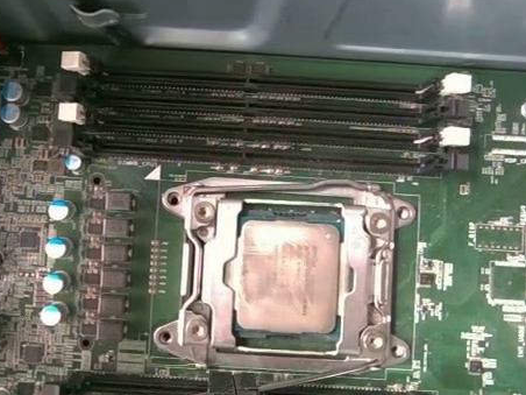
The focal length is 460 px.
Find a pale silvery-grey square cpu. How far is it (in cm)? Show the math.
Position in the image: (282, 276)
Edges: (280, 332), (286, 220)
Size in the image = √((286 − 280)² + (332 − 220)²) = 112 px
Physical size ≈ 4.3 cm
Distance from the camera = focal length × physical size ÷ size in the image = 460 × 4.3 ÷ 112 = 17.7 cm
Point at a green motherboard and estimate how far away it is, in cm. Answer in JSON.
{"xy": [487, 256], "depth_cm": 18.8}
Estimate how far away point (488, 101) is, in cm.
19.1
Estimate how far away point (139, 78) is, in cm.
18.8
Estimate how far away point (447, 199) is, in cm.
18.9
